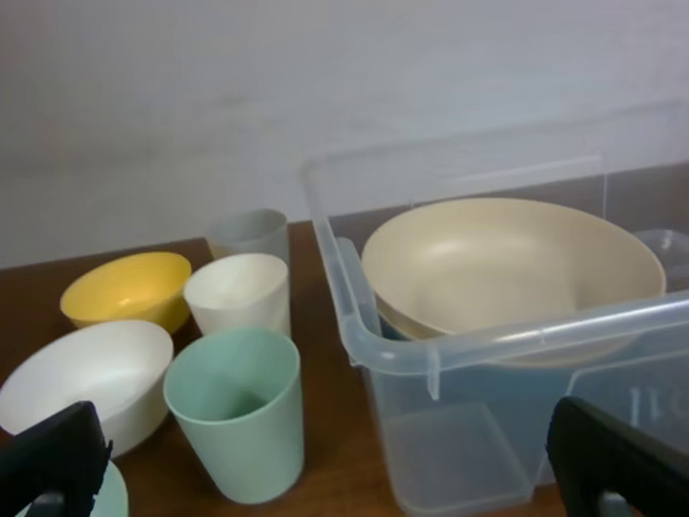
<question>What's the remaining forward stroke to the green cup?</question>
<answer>0.160 meters.</answer>
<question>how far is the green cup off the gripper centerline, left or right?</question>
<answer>Left 0.062 meters.</answer>
